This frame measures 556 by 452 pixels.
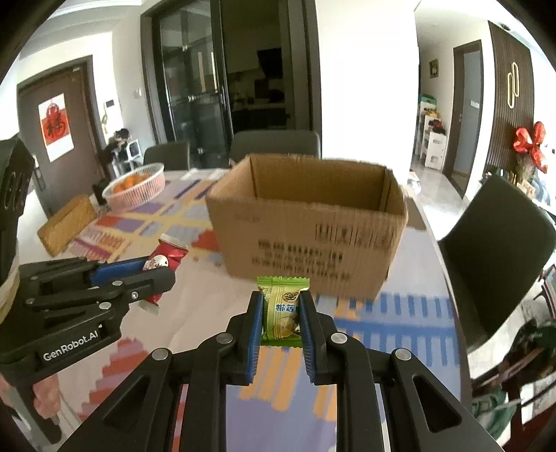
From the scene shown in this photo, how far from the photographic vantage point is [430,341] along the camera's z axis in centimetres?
20.2

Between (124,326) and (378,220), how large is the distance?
1.276 ft

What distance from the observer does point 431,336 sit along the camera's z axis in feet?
0.679

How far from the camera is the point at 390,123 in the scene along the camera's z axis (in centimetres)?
107.2

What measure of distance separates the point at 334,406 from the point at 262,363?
0.326ft

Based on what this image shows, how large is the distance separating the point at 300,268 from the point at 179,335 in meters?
0.193

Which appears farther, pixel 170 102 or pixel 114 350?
pixel 170 102

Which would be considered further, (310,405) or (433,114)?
(433,114)

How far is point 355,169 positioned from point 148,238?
46.1cm

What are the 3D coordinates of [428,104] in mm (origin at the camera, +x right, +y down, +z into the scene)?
(2543, -2131, 2560)

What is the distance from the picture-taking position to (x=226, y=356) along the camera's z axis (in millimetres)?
66

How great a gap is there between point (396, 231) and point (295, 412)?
218mm

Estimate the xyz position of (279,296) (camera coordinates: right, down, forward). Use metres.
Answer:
(0.001, 0.036, 0.106)

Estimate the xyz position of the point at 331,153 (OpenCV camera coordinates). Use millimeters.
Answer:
(345, -476, 1327)

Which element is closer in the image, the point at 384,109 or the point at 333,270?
the point at 333,270

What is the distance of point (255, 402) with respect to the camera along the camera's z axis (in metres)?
0.176

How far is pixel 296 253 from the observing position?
9.93 inches

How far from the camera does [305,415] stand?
0.524 ft

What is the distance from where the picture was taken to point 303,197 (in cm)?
36.6

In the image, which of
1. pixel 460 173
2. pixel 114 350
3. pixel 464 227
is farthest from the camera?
pixel 460 173

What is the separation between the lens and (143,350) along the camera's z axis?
22.4cm

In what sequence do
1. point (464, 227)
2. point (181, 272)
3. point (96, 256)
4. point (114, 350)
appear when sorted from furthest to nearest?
point (464, 227) > point (96, 256) > point (181, 272) > point (114, 350)

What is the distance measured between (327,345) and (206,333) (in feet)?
0.782
